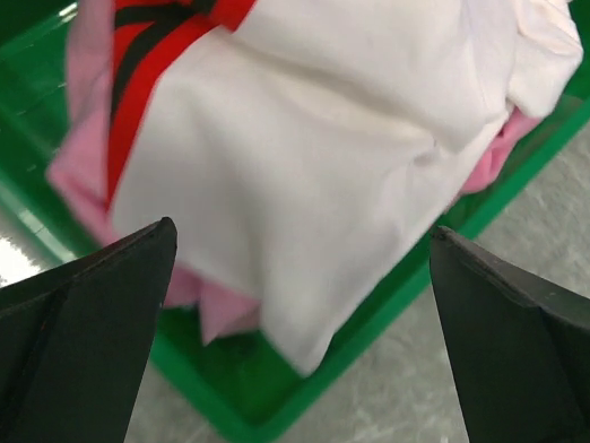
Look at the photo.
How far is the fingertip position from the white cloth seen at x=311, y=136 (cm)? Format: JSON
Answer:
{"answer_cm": 3.5}
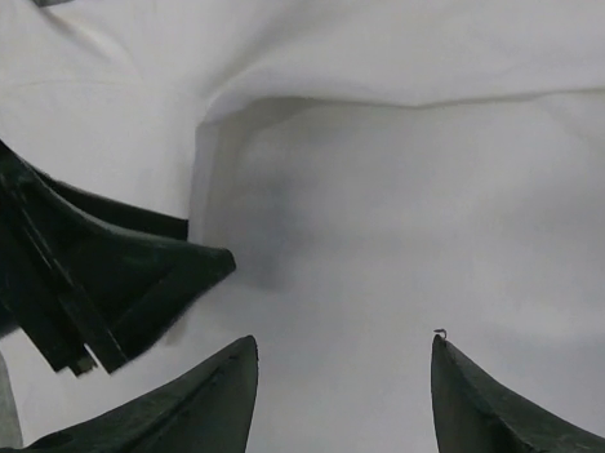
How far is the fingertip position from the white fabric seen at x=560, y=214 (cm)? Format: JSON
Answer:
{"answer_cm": 12.9}
